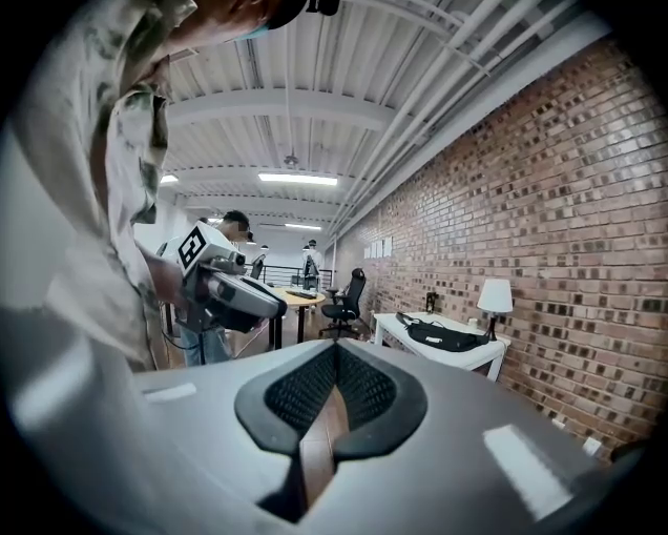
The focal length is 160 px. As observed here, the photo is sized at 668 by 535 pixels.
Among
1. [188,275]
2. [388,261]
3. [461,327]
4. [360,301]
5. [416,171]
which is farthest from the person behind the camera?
[360,301]

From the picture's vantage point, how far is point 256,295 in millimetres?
181

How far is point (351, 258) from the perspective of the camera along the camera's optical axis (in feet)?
14.816

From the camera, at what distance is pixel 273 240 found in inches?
200.79

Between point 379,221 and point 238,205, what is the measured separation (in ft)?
13.956

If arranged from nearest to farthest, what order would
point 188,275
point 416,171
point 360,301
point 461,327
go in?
point 188,275 < point 461,327 < point 416,171 < point 360,301

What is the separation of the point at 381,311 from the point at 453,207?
1.795 metres

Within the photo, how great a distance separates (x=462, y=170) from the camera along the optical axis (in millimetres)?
987

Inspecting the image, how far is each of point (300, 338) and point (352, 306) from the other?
36.15 inches

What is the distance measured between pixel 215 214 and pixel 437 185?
641.2 centimetres

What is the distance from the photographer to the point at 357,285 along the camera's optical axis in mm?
2522

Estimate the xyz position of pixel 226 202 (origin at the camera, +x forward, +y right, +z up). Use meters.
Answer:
(4.259, -3.423, 2.049)

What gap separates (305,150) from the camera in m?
2.243

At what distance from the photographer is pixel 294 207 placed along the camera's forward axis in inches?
178.04

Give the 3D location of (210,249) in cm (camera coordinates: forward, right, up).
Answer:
(17.8, -16.3, 2.3)

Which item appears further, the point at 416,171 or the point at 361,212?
the point at 361,212

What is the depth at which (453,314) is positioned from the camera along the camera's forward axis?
1.096m

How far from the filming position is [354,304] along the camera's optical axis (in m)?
2.427

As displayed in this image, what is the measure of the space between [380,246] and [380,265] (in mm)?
329

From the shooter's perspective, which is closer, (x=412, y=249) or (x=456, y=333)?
(x=456, y=333)

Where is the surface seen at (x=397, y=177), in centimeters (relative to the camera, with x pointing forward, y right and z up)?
(206.5, 94.4, 134.2)

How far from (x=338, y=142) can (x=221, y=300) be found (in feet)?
8.721

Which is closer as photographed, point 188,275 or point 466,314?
point 188,275
